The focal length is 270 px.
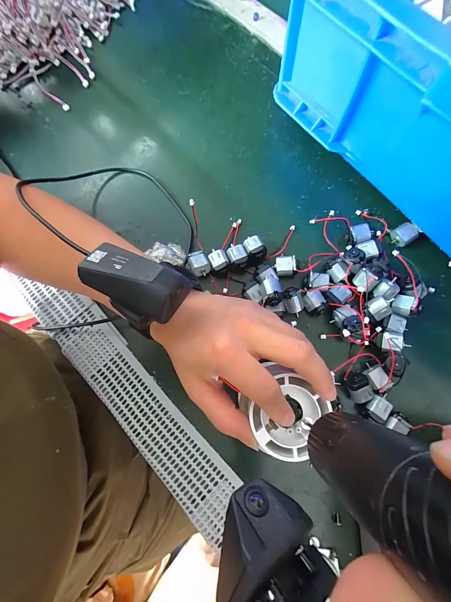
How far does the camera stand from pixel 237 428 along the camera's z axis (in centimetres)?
17.6

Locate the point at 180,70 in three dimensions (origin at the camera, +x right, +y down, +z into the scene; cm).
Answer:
(-5.7, -29.0, 34.1)

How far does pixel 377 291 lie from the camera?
256 millimetres

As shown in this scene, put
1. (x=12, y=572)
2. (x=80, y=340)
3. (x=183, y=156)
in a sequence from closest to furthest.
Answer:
(x=12, y=572), (x=80, y=340), (x=183, y=156)

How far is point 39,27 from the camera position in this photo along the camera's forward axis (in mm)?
343

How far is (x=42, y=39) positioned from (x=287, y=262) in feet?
1.394

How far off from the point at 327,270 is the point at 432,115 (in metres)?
0.135

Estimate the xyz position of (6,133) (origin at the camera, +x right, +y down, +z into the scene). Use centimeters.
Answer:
(-27.7, -21.1, 34.1)

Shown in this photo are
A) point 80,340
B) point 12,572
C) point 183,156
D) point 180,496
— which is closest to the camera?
point 12,572

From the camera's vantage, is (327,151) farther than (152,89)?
No

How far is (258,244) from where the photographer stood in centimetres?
27.3

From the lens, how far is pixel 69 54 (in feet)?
1.162

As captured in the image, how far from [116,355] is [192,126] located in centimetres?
28.1

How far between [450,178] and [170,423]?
31.3 centimetres

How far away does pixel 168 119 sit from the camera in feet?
1.099

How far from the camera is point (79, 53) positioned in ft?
1.168

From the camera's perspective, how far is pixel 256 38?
0.340 m

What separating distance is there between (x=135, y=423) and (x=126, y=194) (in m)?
0.254

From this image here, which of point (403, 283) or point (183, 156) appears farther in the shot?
point (183, 156)

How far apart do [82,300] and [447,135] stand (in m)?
0.343

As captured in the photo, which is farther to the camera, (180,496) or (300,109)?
(300,109)

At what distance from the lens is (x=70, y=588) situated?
0.946 ft

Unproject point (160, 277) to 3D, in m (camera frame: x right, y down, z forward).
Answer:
(-0.039, -0.014, 0.161)
